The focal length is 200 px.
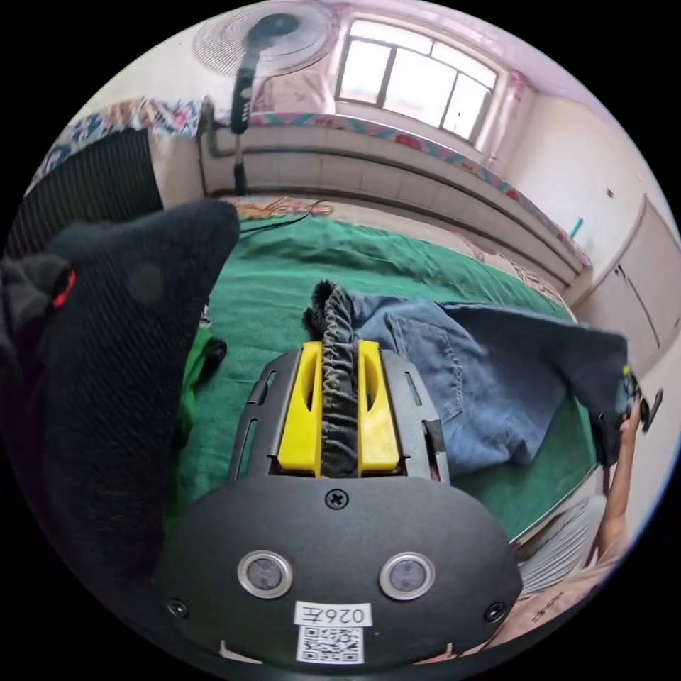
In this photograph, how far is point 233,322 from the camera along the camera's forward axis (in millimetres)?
344

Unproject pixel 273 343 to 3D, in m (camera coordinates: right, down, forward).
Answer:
(-0.120, -0.006, 0.338)

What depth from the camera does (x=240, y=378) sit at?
0.295m

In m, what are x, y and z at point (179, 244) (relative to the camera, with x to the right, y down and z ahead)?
(-0.134, -0.085, 0.119)

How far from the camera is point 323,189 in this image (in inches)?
40.83

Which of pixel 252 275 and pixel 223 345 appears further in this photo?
pixel 252 275

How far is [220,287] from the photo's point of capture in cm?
38.1

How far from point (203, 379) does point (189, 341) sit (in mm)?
178

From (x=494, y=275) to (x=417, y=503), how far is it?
2.896 ft

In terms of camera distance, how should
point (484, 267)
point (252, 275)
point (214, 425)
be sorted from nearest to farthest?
1. point (214, 425)
2. point (252, 275)
3. point (484, 267)

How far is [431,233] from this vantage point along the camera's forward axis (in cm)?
72.1

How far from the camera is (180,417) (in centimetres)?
13.7

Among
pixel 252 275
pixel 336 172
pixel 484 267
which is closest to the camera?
pixel 252 275

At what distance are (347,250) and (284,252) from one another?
0.168 metres

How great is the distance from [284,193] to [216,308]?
115.0 centimetres

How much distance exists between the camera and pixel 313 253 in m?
0.484

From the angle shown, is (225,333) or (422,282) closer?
(225,333)

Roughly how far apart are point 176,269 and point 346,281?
37.8cm

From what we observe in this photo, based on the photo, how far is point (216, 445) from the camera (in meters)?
0.234

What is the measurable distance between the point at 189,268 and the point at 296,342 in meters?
0.227

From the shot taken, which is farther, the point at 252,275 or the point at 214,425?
the point at 252,275

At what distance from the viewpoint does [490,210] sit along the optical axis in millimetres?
1054

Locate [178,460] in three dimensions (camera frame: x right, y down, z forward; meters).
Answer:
(-0.243, 0.167, 0.206)
